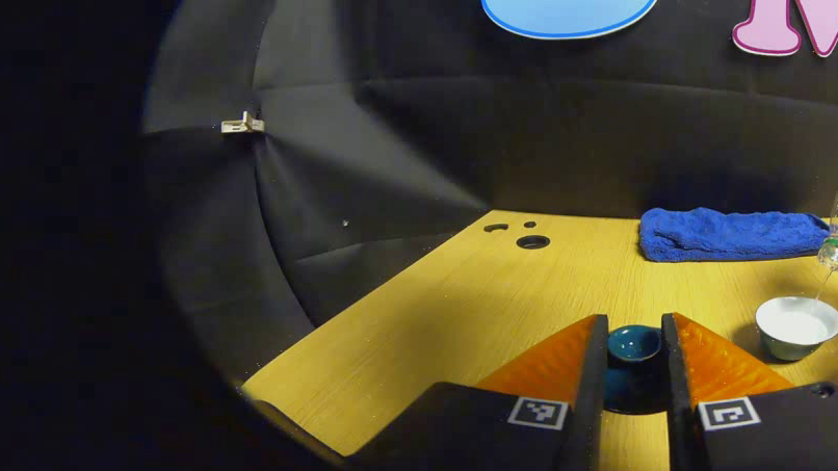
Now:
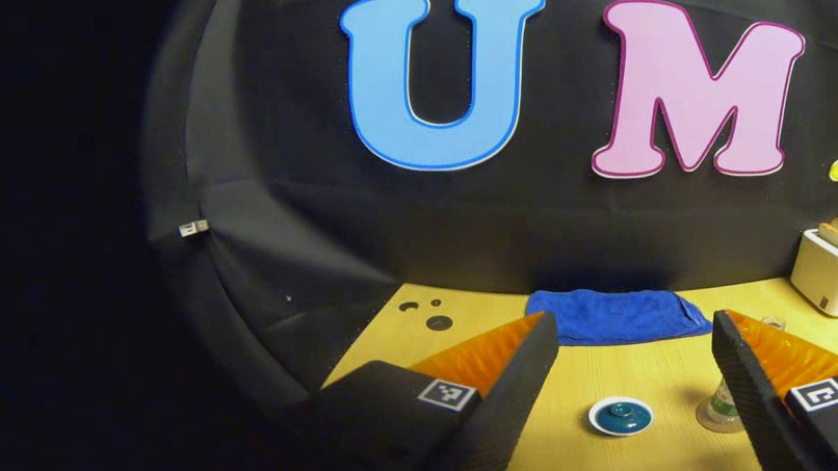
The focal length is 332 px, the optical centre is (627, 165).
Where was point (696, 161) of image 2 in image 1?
[828, 47]
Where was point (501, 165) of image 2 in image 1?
[637, 38]
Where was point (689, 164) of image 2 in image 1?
[823, 50]
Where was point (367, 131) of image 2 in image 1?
[495, 6]
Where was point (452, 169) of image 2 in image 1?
[587, 37]
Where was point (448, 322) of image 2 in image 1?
[544, 241]
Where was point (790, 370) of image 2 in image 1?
on the gripper
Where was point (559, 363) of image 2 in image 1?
[691, 280]
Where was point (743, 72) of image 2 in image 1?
out of view
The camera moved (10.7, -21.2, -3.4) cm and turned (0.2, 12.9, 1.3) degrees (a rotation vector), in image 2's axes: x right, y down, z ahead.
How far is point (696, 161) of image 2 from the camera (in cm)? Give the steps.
Match in image 1: (828, 47)
Lens distortion: too large to triangulate
Depth: about 55.5 cm
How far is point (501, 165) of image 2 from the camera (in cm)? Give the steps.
Match in image 1: (637, 38)
Lens distortion: too large to triangulate
Depth: about 50.1 cm
